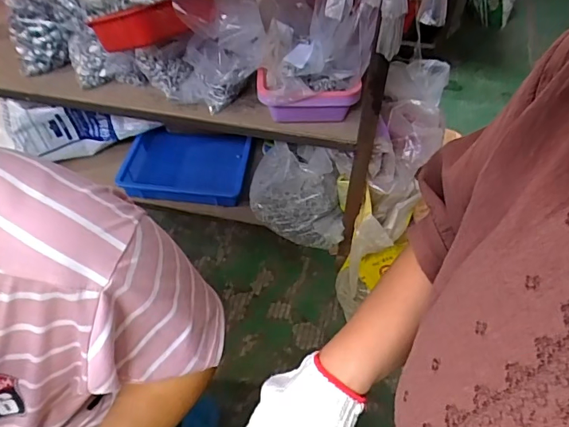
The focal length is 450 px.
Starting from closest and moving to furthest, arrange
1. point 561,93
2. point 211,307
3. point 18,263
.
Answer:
point 561,93 → point 18,263 → point 211,307

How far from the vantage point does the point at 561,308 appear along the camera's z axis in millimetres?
192

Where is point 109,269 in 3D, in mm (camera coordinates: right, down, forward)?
(-134, 43, 352)

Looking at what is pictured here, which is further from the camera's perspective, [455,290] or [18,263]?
[18,263]

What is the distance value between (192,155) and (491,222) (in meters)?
1.183

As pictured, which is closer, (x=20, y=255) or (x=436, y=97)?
(x=20, y=255)

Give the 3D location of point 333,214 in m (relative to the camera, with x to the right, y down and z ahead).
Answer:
(0.131, 0.002, 1.198)

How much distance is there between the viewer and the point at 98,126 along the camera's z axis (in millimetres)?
1310

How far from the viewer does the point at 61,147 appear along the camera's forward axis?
52.64 inches

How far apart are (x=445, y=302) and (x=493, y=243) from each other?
45 mm

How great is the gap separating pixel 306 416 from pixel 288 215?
0.839m

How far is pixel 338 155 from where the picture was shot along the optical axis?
109.7 cm

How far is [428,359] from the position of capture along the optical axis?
9.75 inches

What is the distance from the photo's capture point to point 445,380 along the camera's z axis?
9.02 inches

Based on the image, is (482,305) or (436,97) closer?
(482,305)

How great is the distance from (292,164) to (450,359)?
34.36 inches

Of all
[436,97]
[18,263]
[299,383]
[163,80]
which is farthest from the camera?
[436,97]

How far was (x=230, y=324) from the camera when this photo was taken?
129.8 cm

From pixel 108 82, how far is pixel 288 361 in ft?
2.830

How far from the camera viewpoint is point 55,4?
1015mm

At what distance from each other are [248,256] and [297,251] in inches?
6.28

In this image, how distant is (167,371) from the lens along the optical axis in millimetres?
436

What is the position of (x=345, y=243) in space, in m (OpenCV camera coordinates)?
(0.172, 0.085, 1.271)
